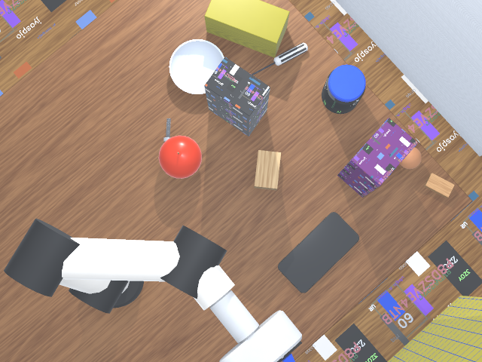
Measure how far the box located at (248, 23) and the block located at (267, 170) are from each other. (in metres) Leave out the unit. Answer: 0.27
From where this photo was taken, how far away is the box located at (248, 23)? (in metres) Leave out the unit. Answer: 1.31
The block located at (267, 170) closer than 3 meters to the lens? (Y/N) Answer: Y.
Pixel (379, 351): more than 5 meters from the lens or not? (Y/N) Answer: N.
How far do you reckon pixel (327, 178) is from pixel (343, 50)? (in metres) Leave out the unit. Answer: 0.87
